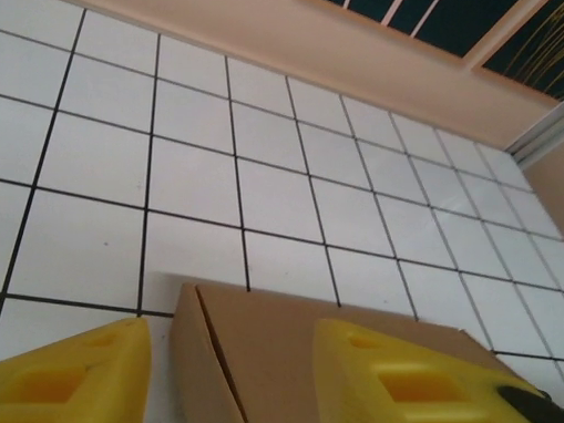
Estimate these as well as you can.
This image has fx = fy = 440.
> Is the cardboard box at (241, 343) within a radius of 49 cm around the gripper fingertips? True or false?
True
